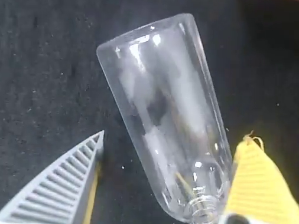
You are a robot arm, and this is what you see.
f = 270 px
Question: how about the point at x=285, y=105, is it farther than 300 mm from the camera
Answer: No

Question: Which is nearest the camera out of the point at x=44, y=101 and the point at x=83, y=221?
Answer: Of the point at x=44, y=101 and the point at x=83, y=221, the one in front from the camera's view is the point at x=83, y=221.

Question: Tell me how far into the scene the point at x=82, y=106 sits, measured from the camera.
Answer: The image puts the point at x=82, y=106 at a depth of 143 mm.

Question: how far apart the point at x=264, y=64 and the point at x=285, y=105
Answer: The point at x=264, y=64 and the point at x=285, y=105 sit about 27 mm from each other.

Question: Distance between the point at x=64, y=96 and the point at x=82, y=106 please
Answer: The distance of the point at x=64, y=96 from the point at x=82, y=106 is about 10 mm.

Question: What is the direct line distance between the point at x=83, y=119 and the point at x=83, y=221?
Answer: From the point at x=83, y=119 to the point at x=83, y=221 it is 63 mm.

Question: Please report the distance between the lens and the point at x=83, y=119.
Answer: The point at x=83, y=119 appears at a camera distance of 146 mm.

